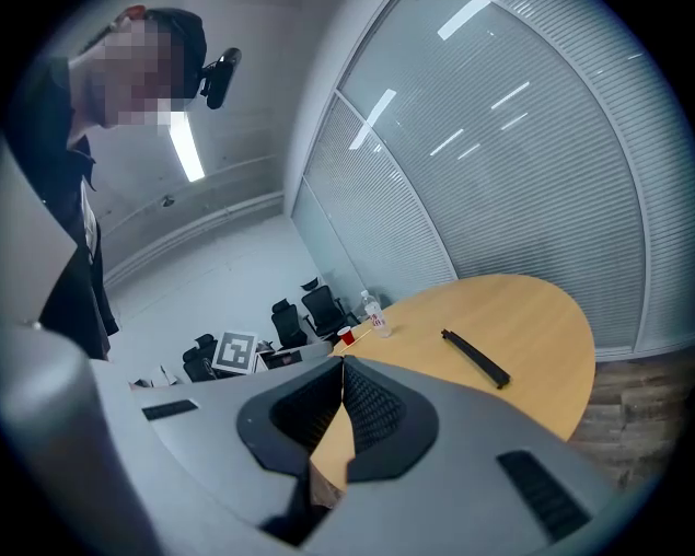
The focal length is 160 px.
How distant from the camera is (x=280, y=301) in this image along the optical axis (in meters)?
2.595

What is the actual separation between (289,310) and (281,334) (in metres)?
0.405

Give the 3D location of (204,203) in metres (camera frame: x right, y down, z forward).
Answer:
(-2.393, -1.253, 2.121)

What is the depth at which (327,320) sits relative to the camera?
8.852 ft

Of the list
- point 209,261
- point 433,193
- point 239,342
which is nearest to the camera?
point 239,342

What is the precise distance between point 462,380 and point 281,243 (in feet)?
9.941

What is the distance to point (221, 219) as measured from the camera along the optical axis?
2.139 meters

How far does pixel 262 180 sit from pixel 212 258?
1.625 meters

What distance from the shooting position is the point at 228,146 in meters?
1.798

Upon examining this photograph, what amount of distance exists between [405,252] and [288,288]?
2.171 meters

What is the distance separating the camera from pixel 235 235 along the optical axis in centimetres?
255.2

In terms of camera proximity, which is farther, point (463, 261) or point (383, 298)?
point (383, 298)

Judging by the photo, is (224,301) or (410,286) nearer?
(410,286)

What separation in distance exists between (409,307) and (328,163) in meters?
1.453

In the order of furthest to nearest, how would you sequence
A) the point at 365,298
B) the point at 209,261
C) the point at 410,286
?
1. the point at 209,261
2. the point at 410,286
3. the point at 365,298

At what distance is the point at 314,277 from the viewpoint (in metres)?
2.976

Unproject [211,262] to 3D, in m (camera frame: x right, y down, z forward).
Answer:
(-2.296, -0.269, 2.348)

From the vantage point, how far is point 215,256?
2378 millimetres

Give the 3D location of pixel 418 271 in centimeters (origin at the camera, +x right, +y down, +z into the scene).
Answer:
(54.6, -4.6, 121.7)

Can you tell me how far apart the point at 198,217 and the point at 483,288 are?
3651 mm

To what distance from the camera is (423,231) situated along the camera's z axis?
102.9 centimetres

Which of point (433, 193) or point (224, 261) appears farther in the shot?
point (224, 261)

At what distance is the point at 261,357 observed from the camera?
0.222 metres
